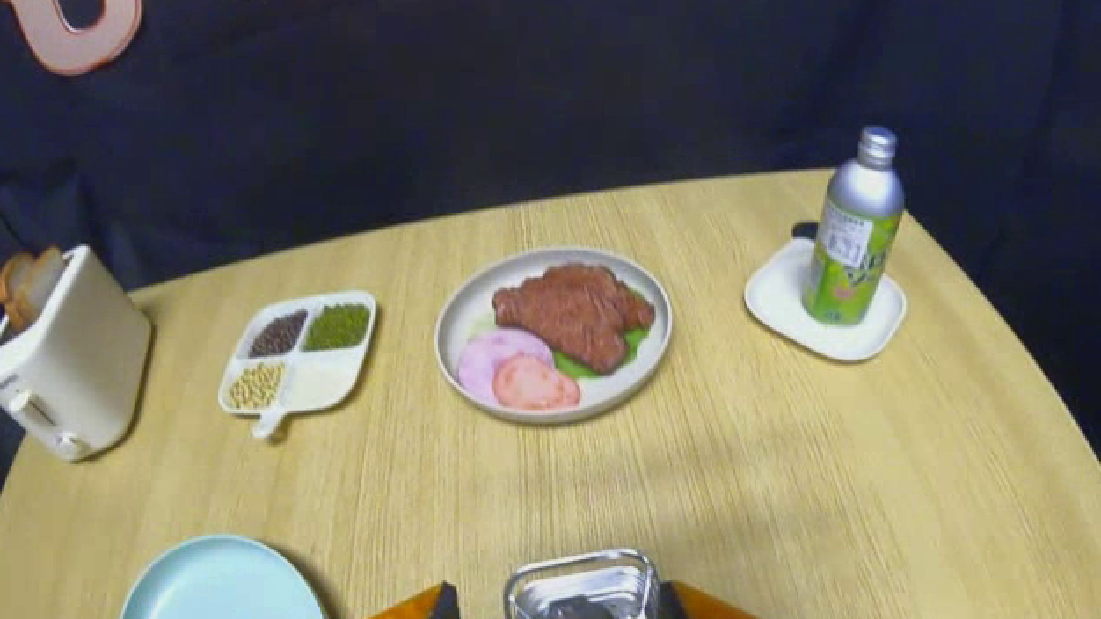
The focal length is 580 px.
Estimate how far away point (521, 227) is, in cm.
67.1
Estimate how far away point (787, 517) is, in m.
0.361
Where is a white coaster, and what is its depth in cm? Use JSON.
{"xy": [776, 284], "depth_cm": 51.9}
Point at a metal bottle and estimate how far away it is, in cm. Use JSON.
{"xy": [862, 213], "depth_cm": 37.1}
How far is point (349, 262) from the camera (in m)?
0.676
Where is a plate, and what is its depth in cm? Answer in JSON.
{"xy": [604, 389], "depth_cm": 46.0}
